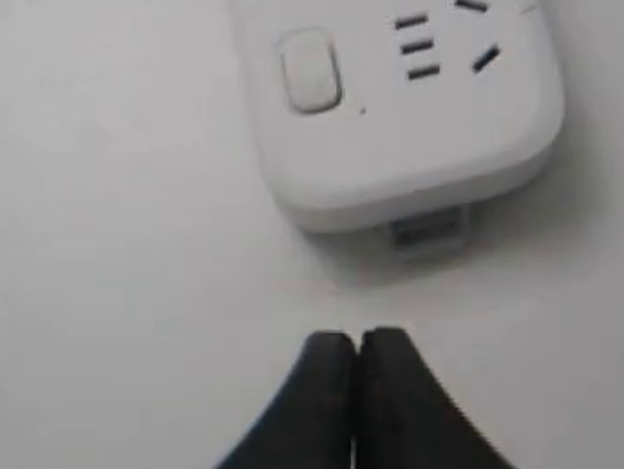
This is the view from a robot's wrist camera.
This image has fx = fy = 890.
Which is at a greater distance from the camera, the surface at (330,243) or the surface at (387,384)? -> surface at (330,243)
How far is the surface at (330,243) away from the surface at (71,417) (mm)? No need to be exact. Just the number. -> 75
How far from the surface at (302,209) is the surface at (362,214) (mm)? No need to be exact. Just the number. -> 13
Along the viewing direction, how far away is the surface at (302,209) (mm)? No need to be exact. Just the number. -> 199
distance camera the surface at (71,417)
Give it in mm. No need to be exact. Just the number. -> 221
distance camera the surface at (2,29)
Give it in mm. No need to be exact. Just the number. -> 246
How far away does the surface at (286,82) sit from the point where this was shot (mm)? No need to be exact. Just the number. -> 202
